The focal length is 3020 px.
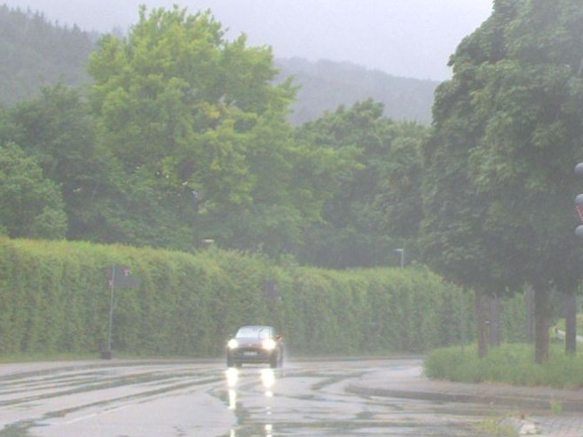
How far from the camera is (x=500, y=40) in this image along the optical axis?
64676 mm

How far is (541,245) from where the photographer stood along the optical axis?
63.4 meters

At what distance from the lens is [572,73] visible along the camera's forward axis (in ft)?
173

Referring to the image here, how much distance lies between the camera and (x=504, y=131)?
64.0 meters

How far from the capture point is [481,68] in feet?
212
